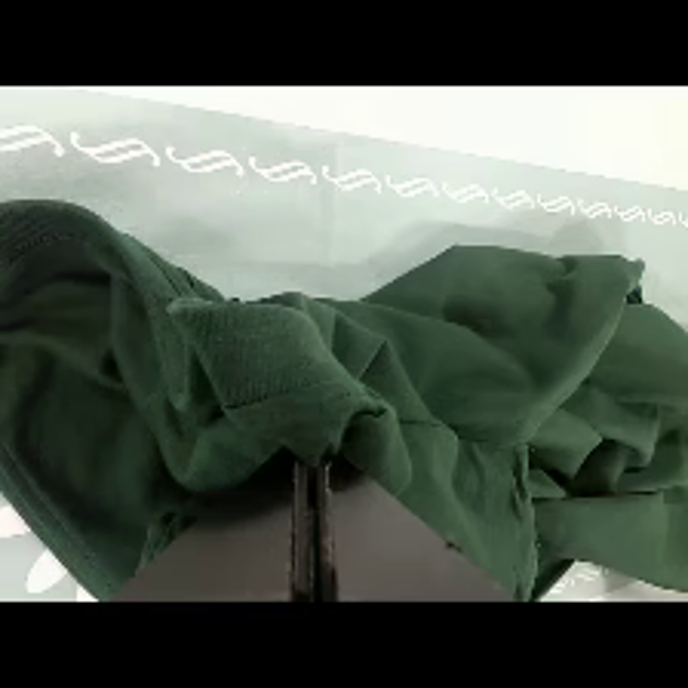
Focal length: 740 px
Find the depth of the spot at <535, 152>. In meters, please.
0.376
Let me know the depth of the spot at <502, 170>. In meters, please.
0.364
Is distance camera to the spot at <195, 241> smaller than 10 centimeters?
no
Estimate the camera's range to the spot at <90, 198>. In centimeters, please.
25.2
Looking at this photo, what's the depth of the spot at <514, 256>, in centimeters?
36.4
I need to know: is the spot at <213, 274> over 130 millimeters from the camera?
yes
